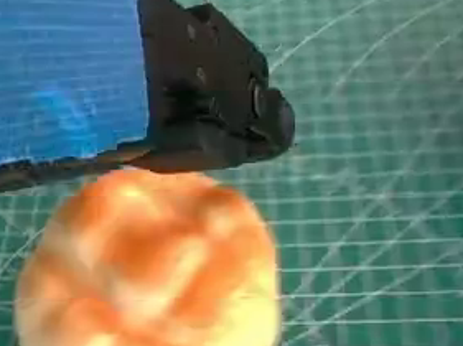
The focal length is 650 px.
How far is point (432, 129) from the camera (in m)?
0.237
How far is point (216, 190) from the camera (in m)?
0.183
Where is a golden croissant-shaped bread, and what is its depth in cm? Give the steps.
Position in the image: (147, 315)
Edge pixels: (17, 298), (277, 298)
Apparent size = 277 - 17 = 260 px
True size ≈ 7.1 cm
Distance = focal length · true size / apparent size = 650 · 7.1 / 260 = 17.8 cm
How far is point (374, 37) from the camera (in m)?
0.269
